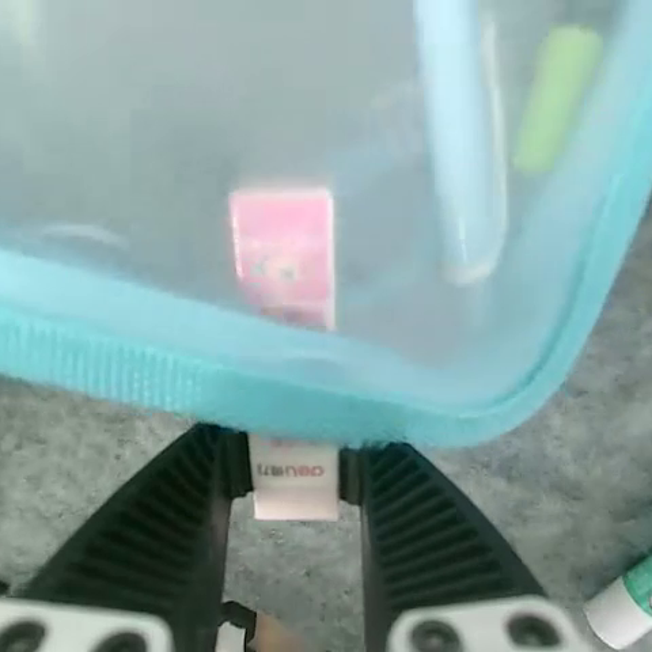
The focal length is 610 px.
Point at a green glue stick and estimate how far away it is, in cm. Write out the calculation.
Position in the image: (572, 50)
Edges: (531, 90), (578, 109)
Size in the image = √((578 − 531)² + (109 − 90)²) = 51 px
Physical size ≈ 1.3 cm
Distance = focal length × physical size / size in the image = 610 × 1.3 / 51 = 15.5 cm
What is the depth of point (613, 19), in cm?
15.5
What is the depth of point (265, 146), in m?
0.175
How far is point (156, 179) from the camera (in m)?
0.175
